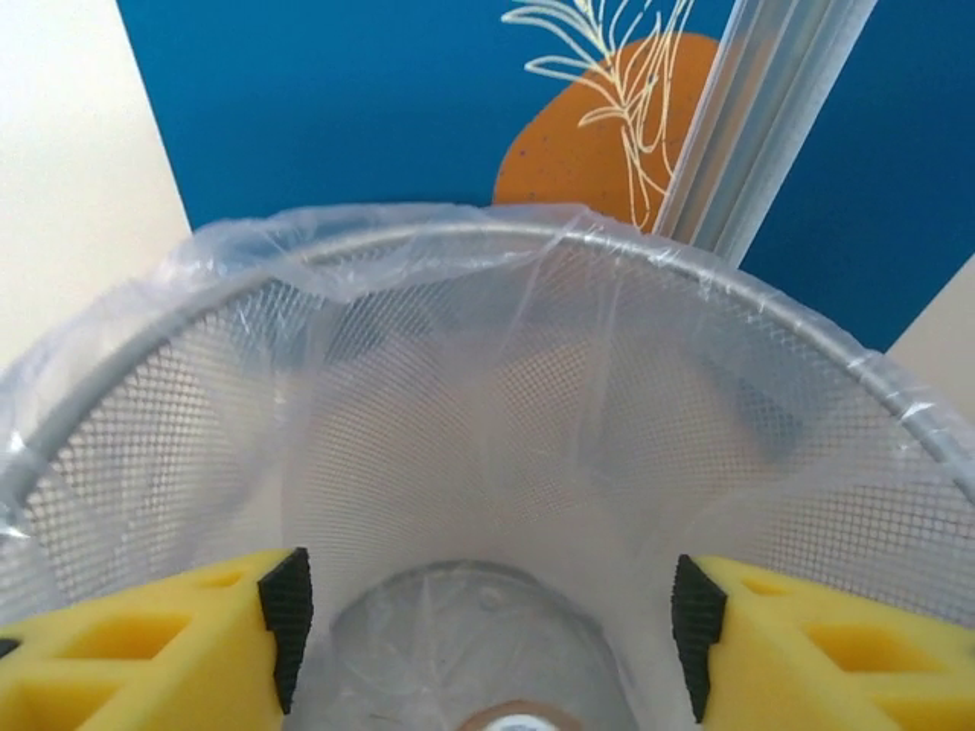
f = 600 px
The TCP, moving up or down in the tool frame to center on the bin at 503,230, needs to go 1.7 centimetres up.
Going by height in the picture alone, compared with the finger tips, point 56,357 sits higher.
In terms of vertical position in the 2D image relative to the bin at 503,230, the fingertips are further down.
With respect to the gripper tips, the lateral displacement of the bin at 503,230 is 0.4 centimetres to the right.
